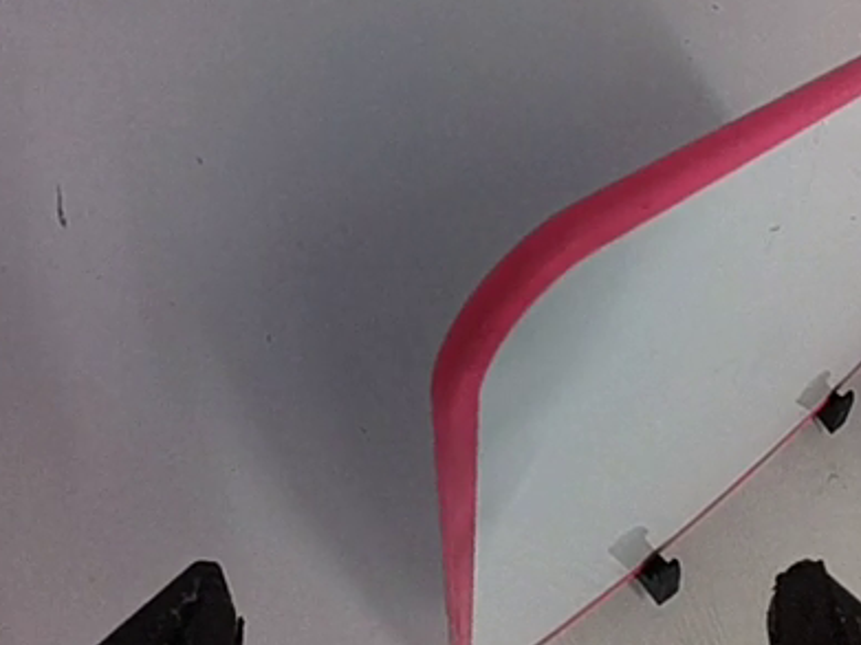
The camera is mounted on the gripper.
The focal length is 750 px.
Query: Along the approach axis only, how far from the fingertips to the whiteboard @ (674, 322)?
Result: 6.3 cm
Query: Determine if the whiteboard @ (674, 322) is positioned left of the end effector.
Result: no
